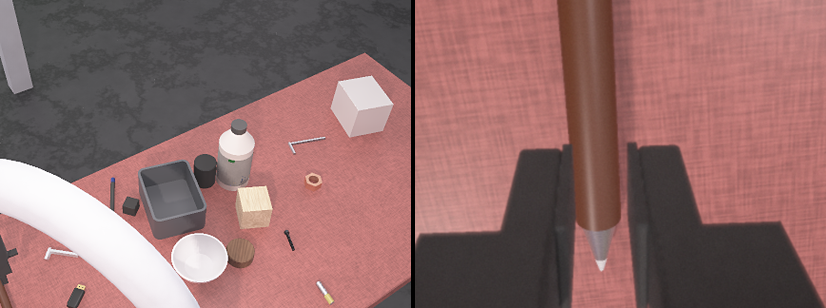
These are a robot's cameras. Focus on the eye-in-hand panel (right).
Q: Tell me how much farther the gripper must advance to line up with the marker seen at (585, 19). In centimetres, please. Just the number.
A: 5.1
